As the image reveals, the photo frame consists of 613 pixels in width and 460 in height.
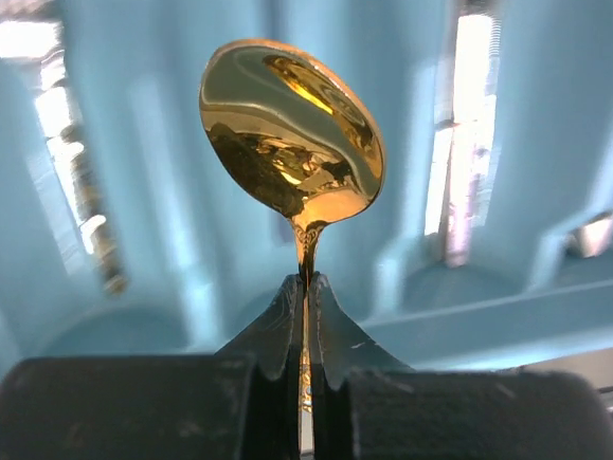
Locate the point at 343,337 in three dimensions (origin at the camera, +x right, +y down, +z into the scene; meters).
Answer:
(0.008, 0.023, 0.088)

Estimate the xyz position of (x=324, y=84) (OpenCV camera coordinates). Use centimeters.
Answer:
(0.5, -3.8, 10.8)

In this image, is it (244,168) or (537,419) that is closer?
(537,419)

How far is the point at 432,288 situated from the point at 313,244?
0.683 ft

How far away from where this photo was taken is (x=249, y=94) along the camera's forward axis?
0.367ft

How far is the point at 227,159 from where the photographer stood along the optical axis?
0.122 m

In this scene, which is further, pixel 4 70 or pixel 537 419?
pixel 4 70

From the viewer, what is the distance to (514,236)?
11.69 inches

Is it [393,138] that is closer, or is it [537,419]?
[537,419]

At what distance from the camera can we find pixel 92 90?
215 mm

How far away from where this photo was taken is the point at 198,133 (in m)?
0.227

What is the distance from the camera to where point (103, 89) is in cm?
21.5

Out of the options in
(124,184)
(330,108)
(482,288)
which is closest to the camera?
(330,108)

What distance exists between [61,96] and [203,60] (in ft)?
0.254

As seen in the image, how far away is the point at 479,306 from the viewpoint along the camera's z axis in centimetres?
29.8

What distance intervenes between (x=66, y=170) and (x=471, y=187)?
266 millimetres

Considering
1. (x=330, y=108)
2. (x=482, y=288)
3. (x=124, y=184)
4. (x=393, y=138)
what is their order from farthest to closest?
(x=482, y=288) > (x=393, y=138) > (x=124, y=184) > (x=330, y=108)

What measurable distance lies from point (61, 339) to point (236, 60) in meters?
0.247

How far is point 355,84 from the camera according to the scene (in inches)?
9.58

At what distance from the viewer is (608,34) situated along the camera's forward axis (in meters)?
0.230

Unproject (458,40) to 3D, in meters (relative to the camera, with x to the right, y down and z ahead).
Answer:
(0.092, -0.114, 0.248)

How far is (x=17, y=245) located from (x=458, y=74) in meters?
0.286

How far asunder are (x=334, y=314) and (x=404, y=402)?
7.2 centimetres
